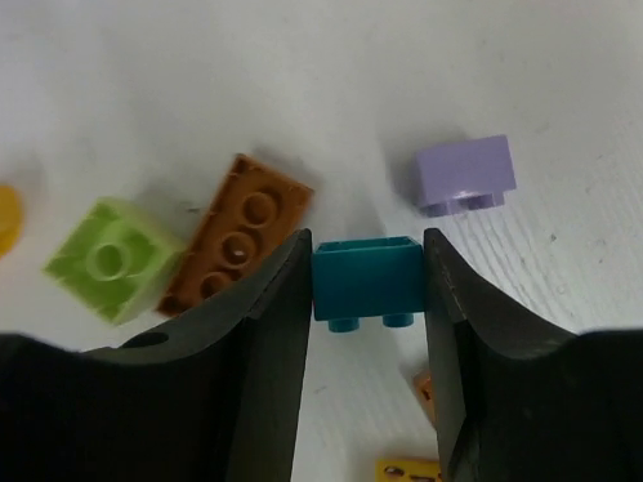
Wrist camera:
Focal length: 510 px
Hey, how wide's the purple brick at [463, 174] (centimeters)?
3 cm
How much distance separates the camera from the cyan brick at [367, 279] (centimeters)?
14 cm
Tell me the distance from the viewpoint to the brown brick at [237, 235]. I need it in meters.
0.19 m
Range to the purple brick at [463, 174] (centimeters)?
17 cm
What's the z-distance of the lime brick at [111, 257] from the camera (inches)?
7 in
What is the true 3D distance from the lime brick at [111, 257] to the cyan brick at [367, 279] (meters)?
0.09 m
